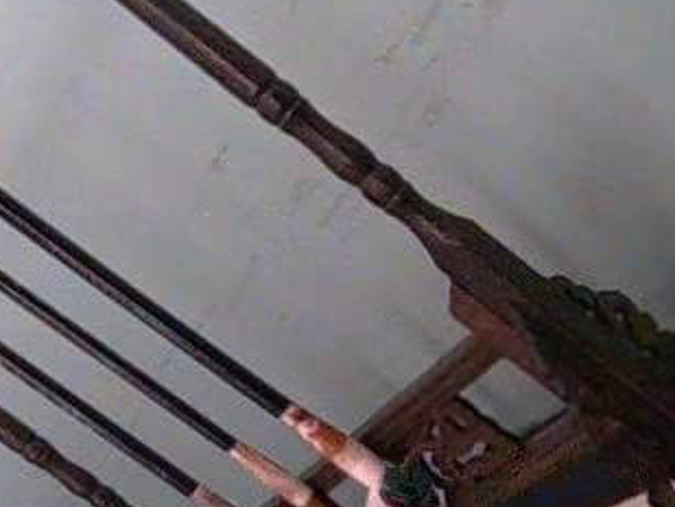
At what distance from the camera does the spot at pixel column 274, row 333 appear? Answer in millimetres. 497 millimetres.
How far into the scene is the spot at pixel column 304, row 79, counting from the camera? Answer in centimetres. 38.5 centimetres.
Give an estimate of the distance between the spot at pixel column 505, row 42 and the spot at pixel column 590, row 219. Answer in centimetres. 9.0 centimetres.
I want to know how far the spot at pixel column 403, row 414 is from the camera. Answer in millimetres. 317 millimetres.
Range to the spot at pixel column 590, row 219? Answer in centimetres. 37.8 centimetres.
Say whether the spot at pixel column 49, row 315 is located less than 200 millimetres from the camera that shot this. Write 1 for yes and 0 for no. 0
